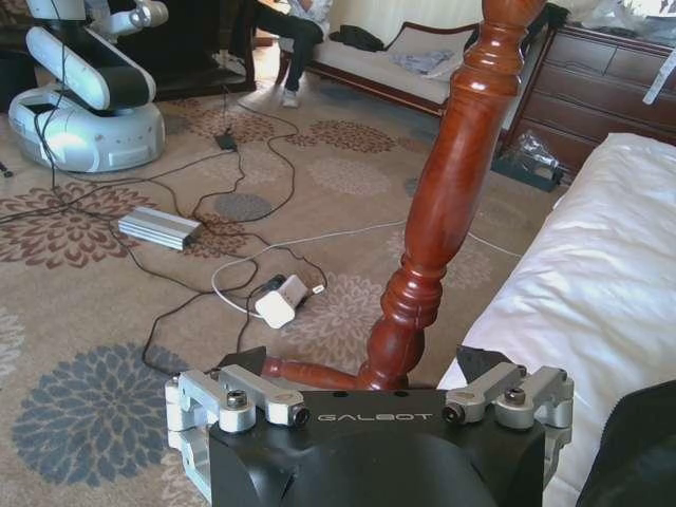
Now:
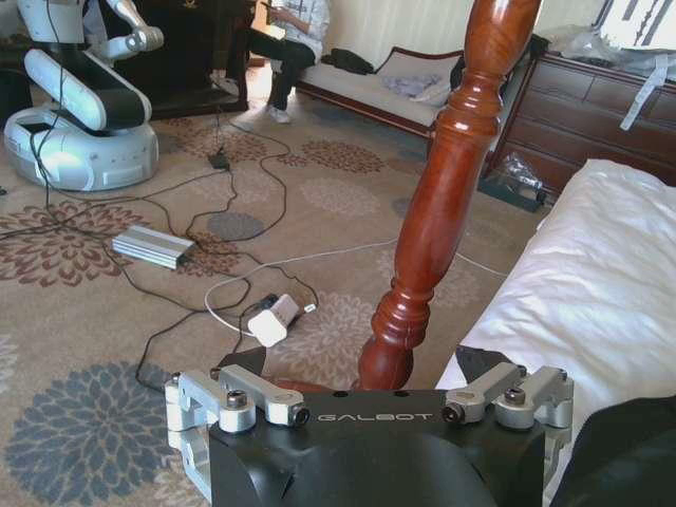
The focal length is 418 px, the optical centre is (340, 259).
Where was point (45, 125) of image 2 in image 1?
[49, 105]
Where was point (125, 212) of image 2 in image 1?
[131, 194]
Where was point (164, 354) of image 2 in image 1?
[170, 335]
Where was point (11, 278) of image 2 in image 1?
[17, 259]
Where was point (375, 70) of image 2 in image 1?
[385, 46]
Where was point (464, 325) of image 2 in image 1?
[477, 307]
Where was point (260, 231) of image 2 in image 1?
[268, 212]
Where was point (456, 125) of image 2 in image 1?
[472, 85]
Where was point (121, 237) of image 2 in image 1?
[128, 218]
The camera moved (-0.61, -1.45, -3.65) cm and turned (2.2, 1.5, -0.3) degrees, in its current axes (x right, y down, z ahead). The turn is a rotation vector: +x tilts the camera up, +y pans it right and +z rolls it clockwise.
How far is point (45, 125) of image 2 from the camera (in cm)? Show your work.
Match in image 1: (49, 105)
Lens distortion: small
With the camera's turn undone = (49, 105) rotated by (-2.2, -1.5, 0.3) degrees = (37, 119)
Parallax in x = 37 - 45 = -8 px, too small to triangulate
Depth by eye: about 179.1 cm
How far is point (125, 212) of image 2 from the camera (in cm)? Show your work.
Match in image 1: (131, 194)
Lens distortion: small
With the camera's turn undone = (131, 194) rotated by (-2.2, -1.5, 0.3) degrees = (119, 208)
Parallax in x = 119 - 125 = -6 px, too small to triangulate
Depth by eye: about 174.1 cm
